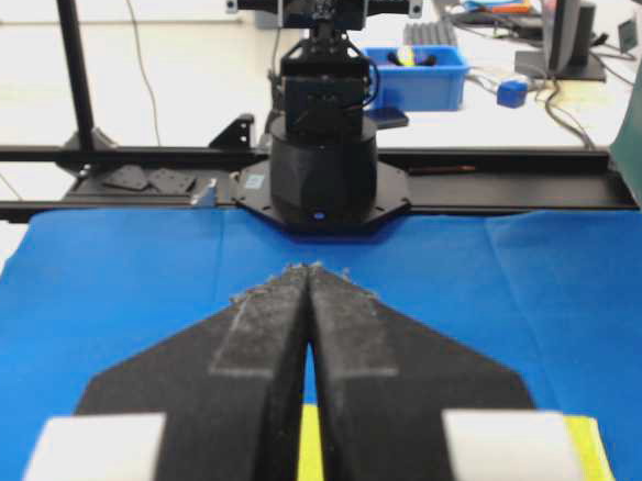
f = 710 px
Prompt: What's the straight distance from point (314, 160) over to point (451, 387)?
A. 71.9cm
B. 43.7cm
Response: A.

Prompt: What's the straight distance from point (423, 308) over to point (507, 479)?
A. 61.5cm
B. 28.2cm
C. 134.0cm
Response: A.

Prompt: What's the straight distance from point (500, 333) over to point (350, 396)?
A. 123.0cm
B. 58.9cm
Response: B.

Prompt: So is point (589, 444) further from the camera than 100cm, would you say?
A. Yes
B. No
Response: B.

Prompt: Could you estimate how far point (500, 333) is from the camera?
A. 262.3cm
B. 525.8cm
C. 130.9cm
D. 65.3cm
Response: D.

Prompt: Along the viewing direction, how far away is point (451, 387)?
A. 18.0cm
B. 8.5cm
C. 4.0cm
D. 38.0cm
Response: B.

